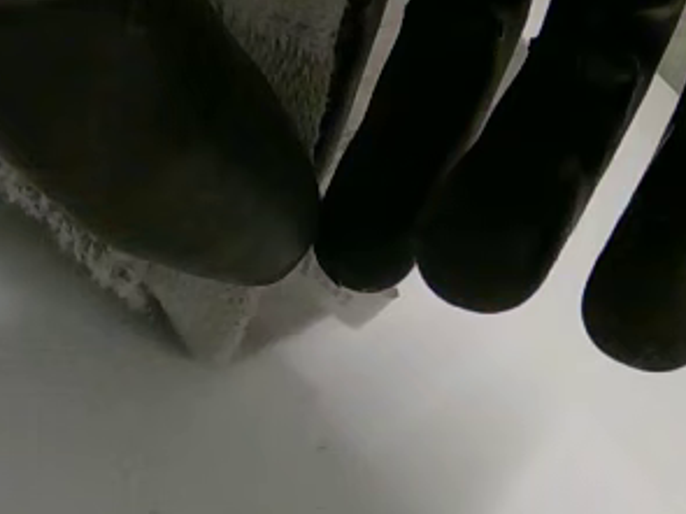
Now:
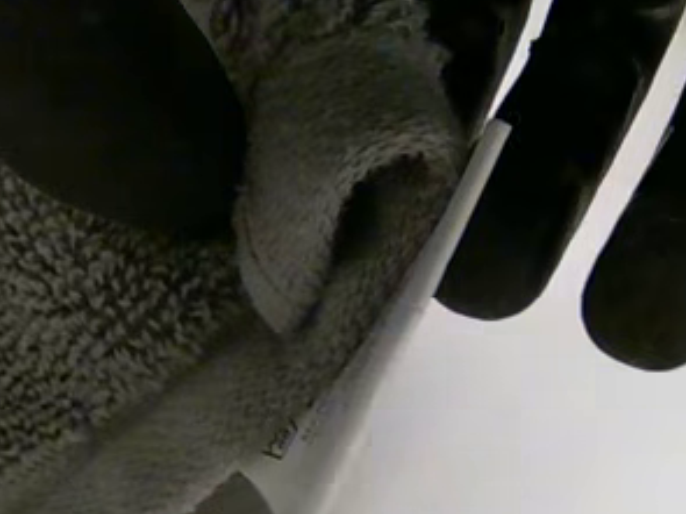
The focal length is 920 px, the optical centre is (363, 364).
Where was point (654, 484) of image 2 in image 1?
out of view
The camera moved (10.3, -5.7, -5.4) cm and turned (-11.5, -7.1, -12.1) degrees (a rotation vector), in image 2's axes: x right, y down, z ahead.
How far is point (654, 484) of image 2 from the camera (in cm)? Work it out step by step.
Match in image 1: out of view, so can't triangulate
Depth by eye ≈ 40.6 cm
